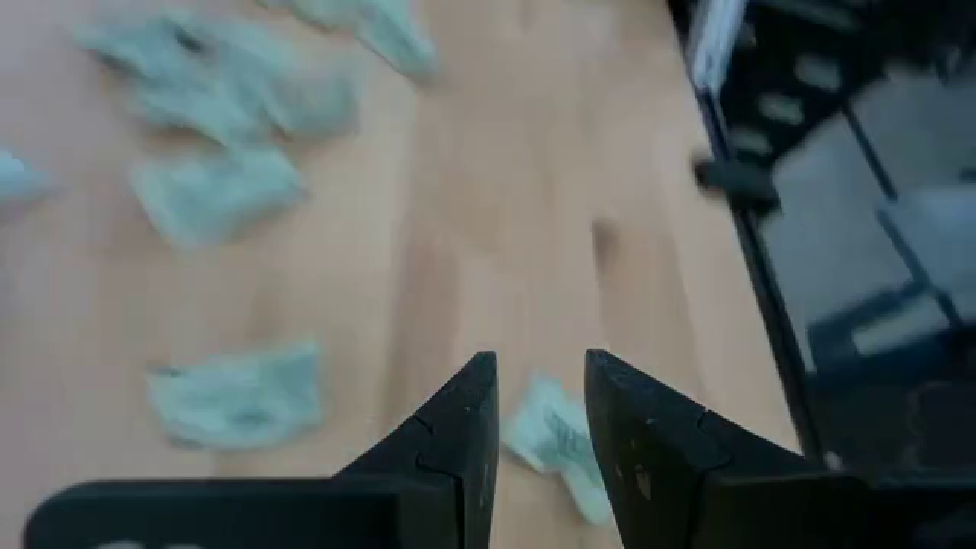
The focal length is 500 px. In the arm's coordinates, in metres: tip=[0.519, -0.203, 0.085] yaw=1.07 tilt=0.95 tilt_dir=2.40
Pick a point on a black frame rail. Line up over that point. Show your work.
Black frame rail: at (763, 288)
Spot straight below the gripper: (451, 448)
Error right in the picture ≈ 0.159 m
Error up in the picture ≈ 0.090 m
Picture right, in the arm's axes = (cos(yaw), sin(yaw)) = (cos(1.07), sin(1.07)) = (0.480, 0.877)
Picture up, in the arm's axes = (-sin(yaw), cos(yaw)) = (-0.877, 0.480)
Move = error right × picture right + error up × picture up = 0.159 × (0.480, 0.877) + 0.090 × (-0.877, 0.480) = (-0.003, 0.183) m
Target = tip + move = (0.519, -0.203) + (-0.003, 0.183) = (0.516, -0.020) m
Distance to move = √((-0.003)² + 0.183²) = 0.183 m
Lined up already (within 0.02 m)? 0.183 ≥ 0.02, so no
